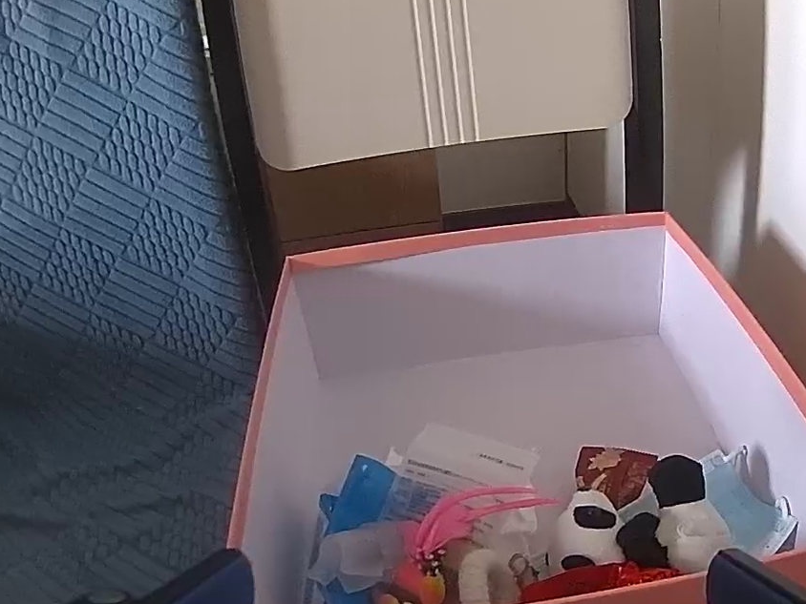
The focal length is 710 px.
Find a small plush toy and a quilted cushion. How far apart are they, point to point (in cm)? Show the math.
Small plush toy: pixel (583, 539), depth ≈ 37.3 cm
Quilted cushion: pixel (10, 1), depth ≈ 39.3 cm
Offset across the image ≈ 56.4 cm
Depth offset = 39.3 - 37.3 = 2.0 cm
Straight-line distance = sqrt(offset across the image^2 + depth offset^2) = sqrt(56.4^2 + 2.0^2) = 56.4 cm
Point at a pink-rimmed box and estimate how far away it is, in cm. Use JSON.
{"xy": [552, 337], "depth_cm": 59.8}
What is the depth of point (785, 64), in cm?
51.1
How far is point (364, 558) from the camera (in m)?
0.38
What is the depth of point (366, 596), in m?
0.37
